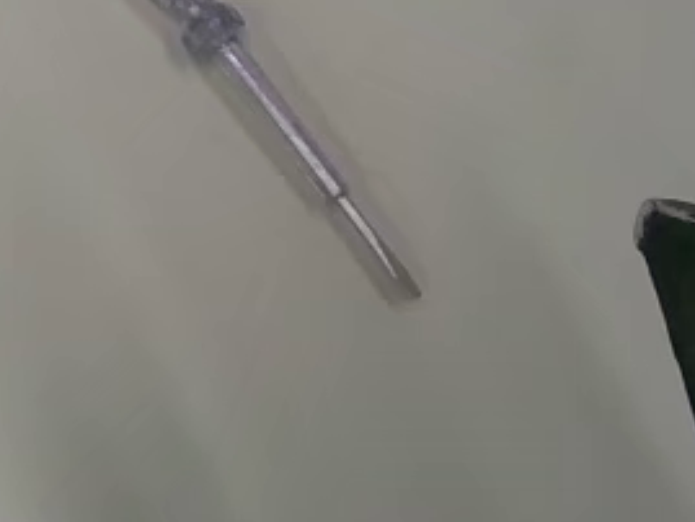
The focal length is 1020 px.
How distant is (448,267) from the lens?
19.5cm

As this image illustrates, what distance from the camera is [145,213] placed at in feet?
0.622

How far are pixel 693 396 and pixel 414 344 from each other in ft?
0.302

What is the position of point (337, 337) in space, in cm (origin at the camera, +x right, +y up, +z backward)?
(-0.2, -1.3, -19.0)

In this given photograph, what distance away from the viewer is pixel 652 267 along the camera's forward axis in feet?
0.351

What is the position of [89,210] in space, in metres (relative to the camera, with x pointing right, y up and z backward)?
(-0.048, 0.009, -0.188)

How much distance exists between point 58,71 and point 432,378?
3.61 inches

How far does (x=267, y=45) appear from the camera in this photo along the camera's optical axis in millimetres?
200

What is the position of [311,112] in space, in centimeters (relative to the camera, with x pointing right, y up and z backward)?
(-0.7, 2.9, -19.8)

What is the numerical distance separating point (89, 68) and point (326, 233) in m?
0.057

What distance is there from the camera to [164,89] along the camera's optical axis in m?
0.195

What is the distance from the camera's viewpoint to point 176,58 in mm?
197

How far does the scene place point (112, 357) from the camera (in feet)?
0.603

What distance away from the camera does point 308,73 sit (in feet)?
0.655

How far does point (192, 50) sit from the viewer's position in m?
0.197
